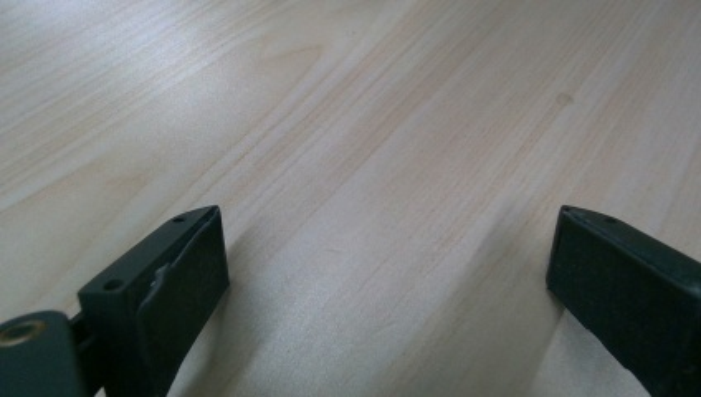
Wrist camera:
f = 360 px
**Find the depth of the surface at column 627, row 356. (in millimetres) Just the number.**
68

**Find the depth of the surface at column 224, row 169. (in millimetres) Just the number.**
116

**Find the depth of the surface at column 143, row 260. (in millimetres) Just the number.**
63

**Find the depth of the surface at column 136, row 151. (in millimetres) Just the number.**
120

**Find the depth of the surface at column 526, row 133. (in millimetres) Just the number.**
123

**Find the depth of the surface at column 217, row 134. (in millimetres) Just the number.**
123

**What is the distance between the camera and the surface at column 429, row 143, in millimetres? Just the number.**
121

